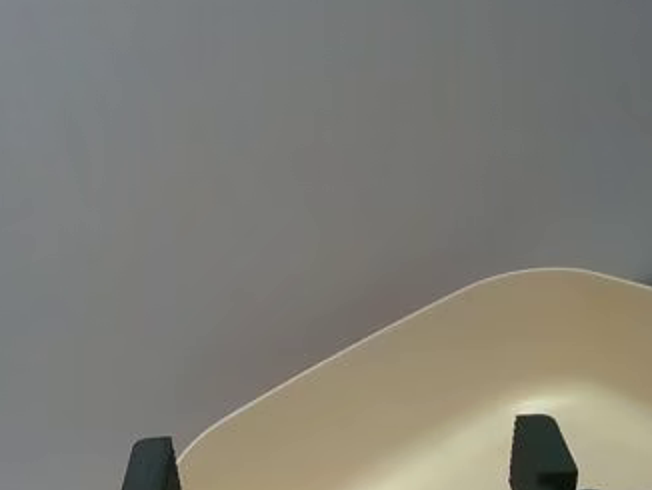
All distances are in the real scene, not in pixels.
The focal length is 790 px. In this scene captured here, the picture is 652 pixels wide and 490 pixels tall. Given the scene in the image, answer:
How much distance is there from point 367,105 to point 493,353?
15.4 centimetres

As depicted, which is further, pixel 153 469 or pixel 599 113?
pixel 599 113

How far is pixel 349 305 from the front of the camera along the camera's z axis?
0.433m

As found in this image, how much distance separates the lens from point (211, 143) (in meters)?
0.379

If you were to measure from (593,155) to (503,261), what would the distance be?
8.8 centimetres

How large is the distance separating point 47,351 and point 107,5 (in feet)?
0.519

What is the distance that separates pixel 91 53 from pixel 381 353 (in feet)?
0.674

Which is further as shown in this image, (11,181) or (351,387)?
(351,387)

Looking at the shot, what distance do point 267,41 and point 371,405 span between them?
0.631 ft

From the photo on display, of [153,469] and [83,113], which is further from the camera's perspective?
[83,113]

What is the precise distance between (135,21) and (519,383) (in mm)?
279

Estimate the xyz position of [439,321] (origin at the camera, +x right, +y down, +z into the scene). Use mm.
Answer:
(61, 42, 430)

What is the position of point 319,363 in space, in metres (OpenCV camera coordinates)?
(-0.004, 0.065, 0.432)

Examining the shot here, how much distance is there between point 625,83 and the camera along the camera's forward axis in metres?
0.492

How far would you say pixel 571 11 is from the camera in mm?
461

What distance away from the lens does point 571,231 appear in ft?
1.632

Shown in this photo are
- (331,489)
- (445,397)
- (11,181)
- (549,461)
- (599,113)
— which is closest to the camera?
(549,461)

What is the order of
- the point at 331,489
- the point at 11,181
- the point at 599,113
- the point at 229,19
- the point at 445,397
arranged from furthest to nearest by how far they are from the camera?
the point at 599,113 > the point at 445,397 > the point at 331,489 > the point at 229,19 > the point at 11,181

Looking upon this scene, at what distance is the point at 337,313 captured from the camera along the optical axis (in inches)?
16.96

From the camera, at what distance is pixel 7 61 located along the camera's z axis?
331 millimetres

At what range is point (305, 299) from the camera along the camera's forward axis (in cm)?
42.0

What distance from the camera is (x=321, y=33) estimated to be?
15.50 inches

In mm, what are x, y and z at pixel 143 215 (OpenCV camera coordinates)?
(-86, -14, 371)
